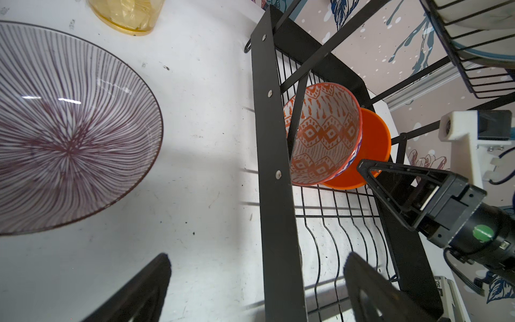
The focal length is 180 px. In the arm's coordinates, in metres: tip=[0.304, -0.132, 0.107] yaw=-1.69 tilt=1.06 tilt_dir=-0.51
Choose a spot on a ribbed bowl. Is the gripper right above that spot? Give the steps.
Ribbed bowl: pixel (70, 125)
Going straight down, the gripper lands at: (194, 259)
Error right in the picture ≈ -0.114 m
Error up in the picture ≈ 0.088 m
Picture right, in the arm's axes = (cos(yaw), sin(yaw)) = (cos(-1.69), sin(-1.69)) = (-0.119, -0.993)
Picture up, in the arm's axes = (-sin(yaw), cos(yaw)) = (0.993, -0.119)
Move = error right × picture right + error up × picture up = -0.114 × (-0.119, -0.993) + 0.088 × (0.993, -0.119) = (0.101, 0.103) m
New position = tip + move = (0.304, -0.132) + (0.101, 0.103) = (0.405, -0.029) m
Distance to move = √(0.101² + 0.103²) = 0.144 m
Lined up (within 0.02 m)? 0.144 ≥ 0.02, so no
